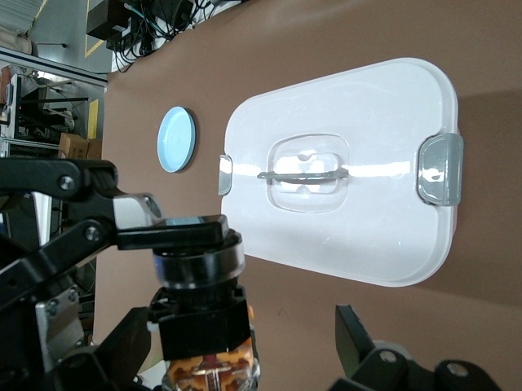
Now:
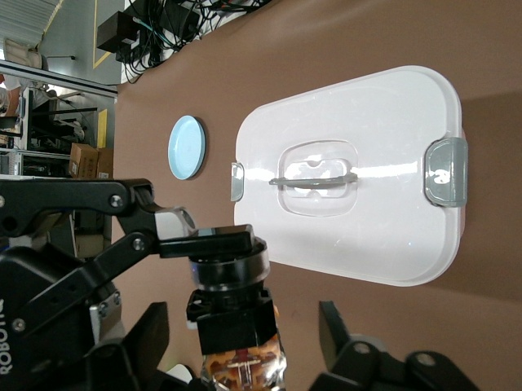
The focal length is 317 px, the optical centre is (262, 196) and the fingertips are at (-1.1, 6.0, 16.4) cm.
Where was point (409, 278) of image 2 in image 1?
[398, 278]
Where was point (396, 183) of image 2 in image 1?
[388, 180]
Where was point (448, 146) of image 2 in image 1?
[443, 142]
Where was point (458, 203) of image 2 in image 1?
[452, 202]
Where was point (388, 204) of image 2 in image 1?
[379, 201]
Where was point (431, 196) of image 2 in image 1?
[424, 194]
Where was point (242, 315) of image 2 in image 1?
[211, 316]
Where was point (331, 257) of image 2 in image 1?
[319, 255]
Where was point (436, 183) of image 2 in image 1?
[430, 181]
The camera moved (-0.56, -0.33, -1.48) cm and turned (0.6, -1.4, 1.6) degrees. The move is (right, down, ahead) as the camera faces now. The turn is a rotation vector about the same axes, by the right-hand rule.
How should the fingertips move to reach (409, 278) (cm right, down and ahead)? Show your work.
Match in image 1: (398, 278)
Lens distortion: small
Without the rotation = (398, 278) rotated by (-0.6, 1.4, -1.6) degrees = (410, 278)
Shift in x = 410 − 409 = 1 px, too small to triangulate
Depth by eye ≈ 32.1 cm
Right of the camera = (x − centre x) × depth ÷ focal length = (409 − 262) × 32.1 ÷ 317 = 14.9 cm
Down from the camera = (y − centre y) × depth ÷ focal length = (278 − 196) × 32.1 ÷ 317 = 8.3 cm
Offset = (right, down, depth) − fingertips = (14.9, 8.3, 32.1) − (-1.1, 6.0, 16.4) = (16.0, 2.3, 15.7) cm
Between the fingers? no
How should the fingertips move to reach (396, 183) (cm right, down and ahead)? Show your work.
Match in image 1: (388, 180)
Lens distortion: small
Without the rotation = (388, 180) rotated by (-0.6, 1.4, -1.6) degrees = (397, 180)
Shift in y = 180 − 183 = -3 px, too small to triangulate
Depth by eye ≈ 33.4 cm
Right of the camera = (x − centre x) × depth ÷ focal length = (396 − 262) × 33.4 ÷ 317 = 14.1 cm
Down from the camera = (y − centre y) × depth ÷ focal length = (183 − 196) × 33.4 ÷ 317 = -1.4 cm
Offset = (right, down, depth) − fingertips = (14.1, -1.4, 33.4) − (-1.1, 6.0, 16.4) = (15.2, -7.4, 17.0) cm
Between the fingers? no
